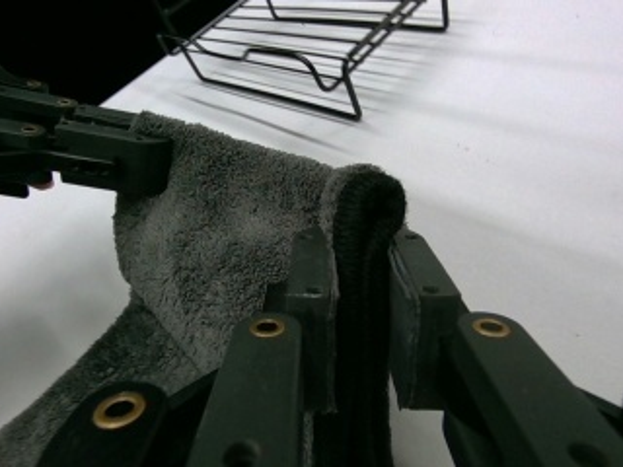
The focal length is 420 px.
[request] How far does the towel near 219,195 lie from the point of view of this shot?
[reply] 16.5 cm.
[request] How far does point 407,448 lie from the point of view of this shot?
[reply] 14.9 cm.
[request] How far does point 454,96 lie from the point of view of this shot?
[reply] 26.0 cm.
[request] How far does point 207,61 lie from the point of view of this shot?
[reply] 42.9 cm.
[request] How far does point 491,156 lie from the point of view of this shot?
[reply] 22.0 cm.
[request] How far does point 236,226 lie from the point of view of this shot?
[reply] 15.8 cm.
